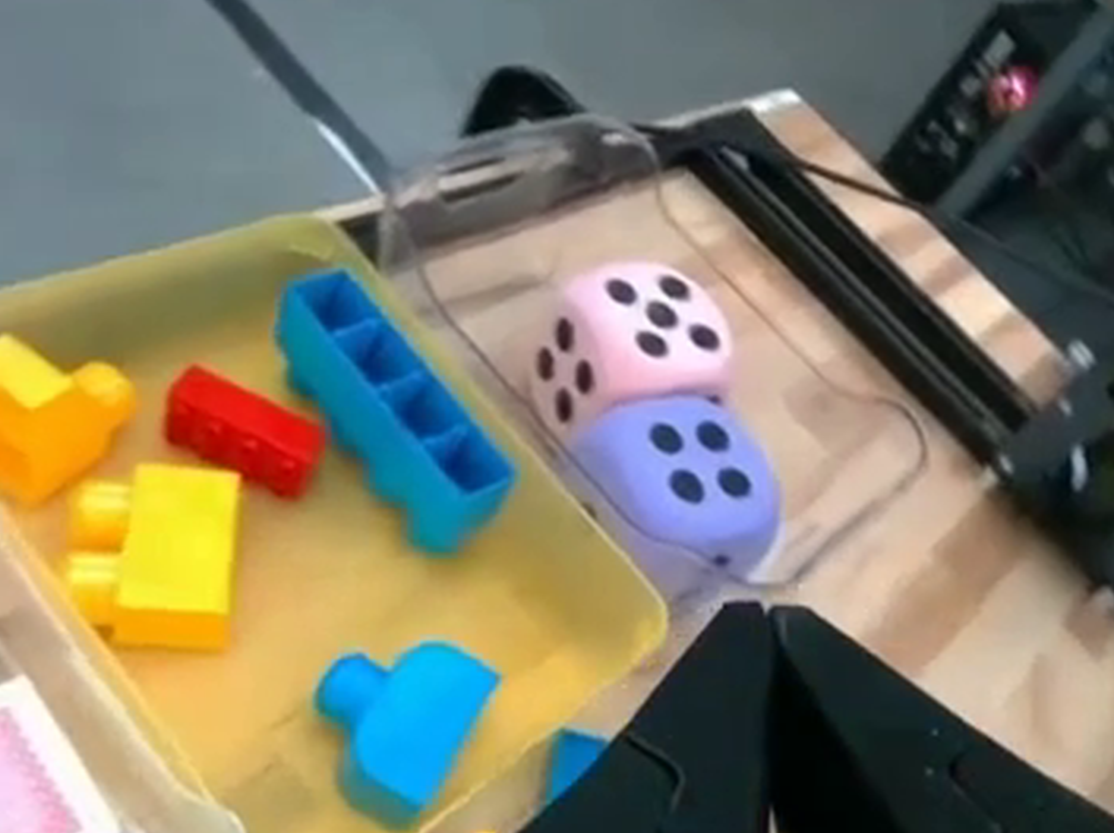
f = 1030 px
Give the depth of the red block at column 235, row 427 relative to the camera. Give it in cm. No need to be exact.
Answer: 42
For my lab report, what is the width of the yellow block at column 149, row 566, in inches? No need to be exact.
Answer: 2
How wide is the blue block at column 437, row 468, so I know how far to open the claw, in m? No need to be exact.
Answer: 0.05
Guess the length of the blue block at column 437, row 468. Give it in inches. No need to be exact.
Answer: 5
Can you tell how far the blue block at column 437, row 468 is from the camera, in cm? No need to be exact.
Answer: 43
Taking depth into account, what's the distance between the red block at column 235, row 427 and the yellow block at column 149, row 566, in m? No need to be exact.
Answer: 0.07
